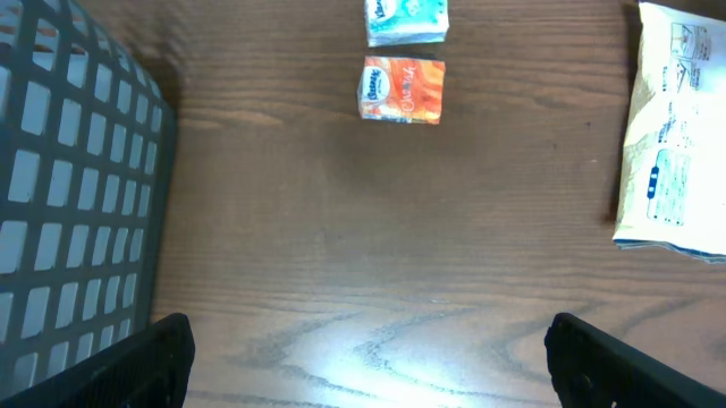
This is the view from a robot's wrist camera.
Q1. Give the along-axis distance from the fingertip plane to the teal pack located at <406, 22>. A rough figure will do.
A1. 30 centimetres

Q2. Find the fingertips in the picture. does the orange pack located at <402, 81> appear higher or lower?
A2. higher

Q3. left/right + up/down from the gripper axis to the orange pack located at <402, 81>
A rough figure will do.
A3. 3 centimetres to the right and 3 centimetres up

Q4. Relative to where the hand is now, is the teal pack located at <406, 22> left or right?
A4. right

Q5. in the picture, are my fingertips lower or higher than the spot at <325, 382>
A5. higher

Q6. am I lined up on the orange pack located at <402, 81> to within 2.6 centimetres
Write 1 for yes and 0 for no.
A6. 0

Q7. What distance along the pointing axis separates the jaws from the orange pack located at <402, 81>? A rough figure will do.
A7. 27 centimetres

